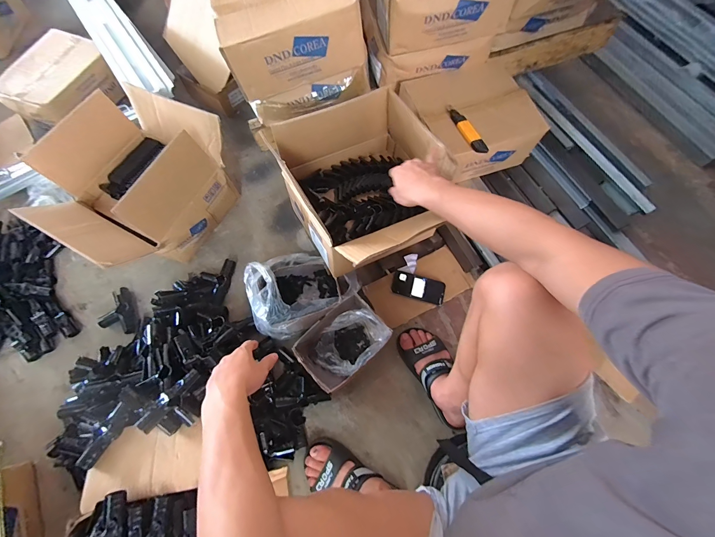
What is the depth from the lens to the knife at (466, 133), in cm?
79.0
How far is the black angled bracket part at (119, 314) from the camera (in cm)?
84.7
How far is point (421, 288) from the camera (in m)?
0.85
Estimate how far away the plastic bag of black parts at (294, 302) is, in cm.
80.6
